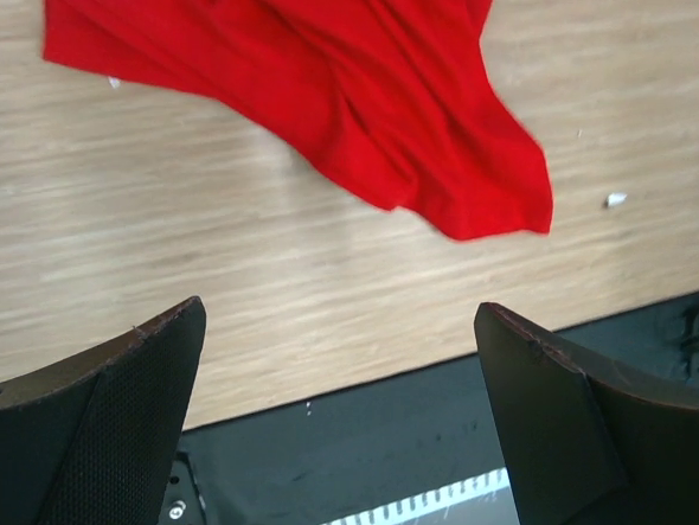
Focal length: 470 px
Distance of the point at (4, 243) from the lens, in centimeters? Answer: 25.4
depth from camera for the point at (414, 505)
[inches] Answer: 14.4
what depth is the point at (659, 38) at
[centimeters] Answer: 32.0
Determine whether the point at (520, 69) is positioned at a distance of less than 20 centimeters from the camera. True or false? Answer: False
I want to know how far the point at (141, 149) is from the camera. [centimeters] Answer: 25.9
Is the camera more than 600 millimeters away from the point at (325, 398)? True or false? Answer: False
